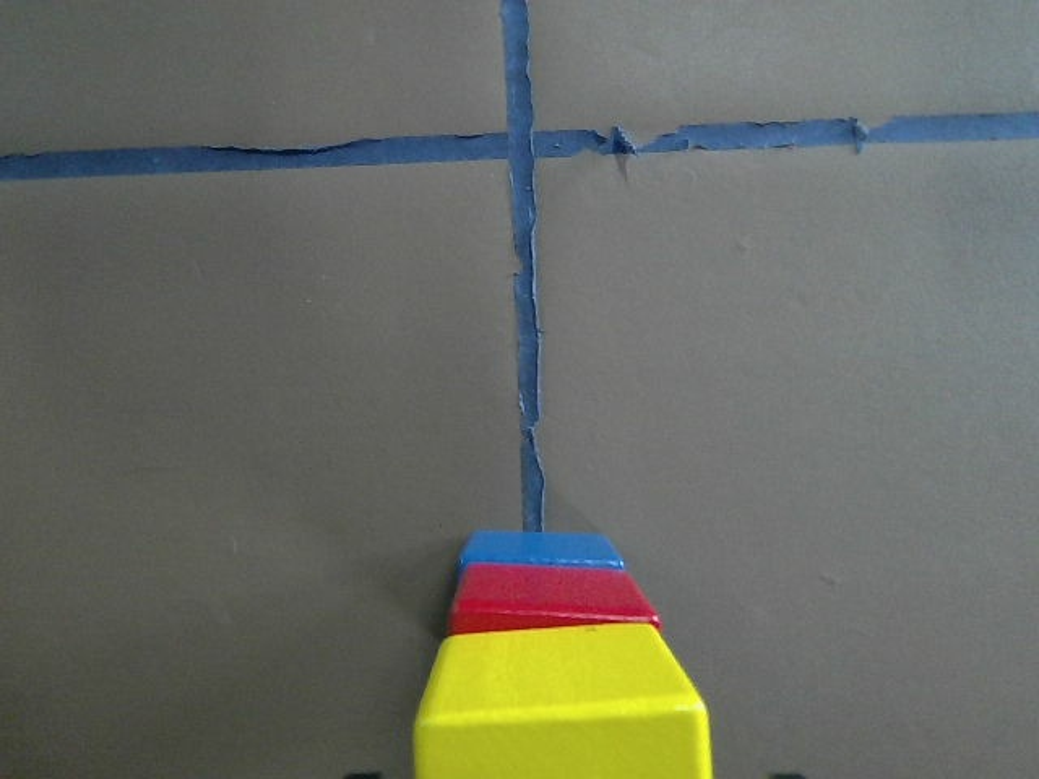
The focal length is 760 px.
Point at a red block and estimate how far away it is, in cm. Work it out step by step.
Pixel: (499, 596)
Edge pixels: (456, 599), (644, 594)
Apparent size = √((644 - 456)² + (599 - 594)²) = 188 px
Physical size ≈ 5.0 cm
Distance = focal length · physical size / apparent size = 760 · 5.0 / 188 = 20.2 cm
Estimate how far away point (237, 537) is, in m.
0.28
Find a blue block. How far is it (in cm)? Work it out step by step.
Pixel: (578, 550)
Edge pixels: (461, 553), (613, 547)
Apparent size = √((613 - 461)² + (553 - 547)²) = 152 px
Physical size ≈ 5.1 cm
Distance = focal length · physical size / apparent size = 760 · 5.1 / 152 = 25.5 cm
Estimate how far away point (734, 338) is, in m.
0.28
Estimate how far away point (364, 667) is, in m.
0.28
